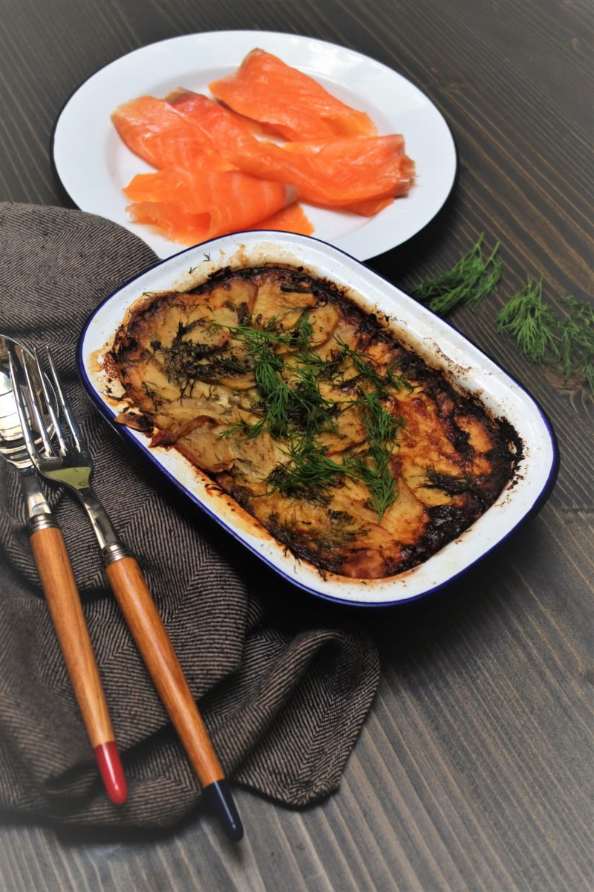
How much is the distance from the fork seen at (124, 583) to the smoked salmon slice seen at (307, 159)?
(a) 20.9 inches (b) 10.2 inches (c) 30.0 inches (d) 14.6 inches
b
